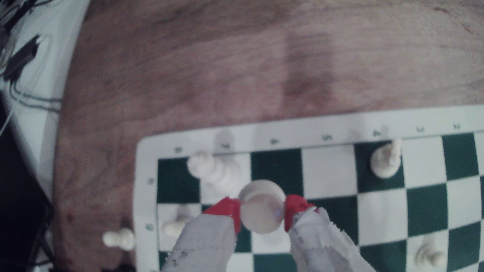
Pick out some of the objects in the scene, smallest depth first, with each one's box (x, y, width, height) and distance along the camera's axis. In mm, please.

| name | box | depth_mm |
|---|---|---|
| green and white chessboard | [133, 106, 351, 166] | 192 |
| black cable adapter | [3, 35, 37, 47] | 326 |

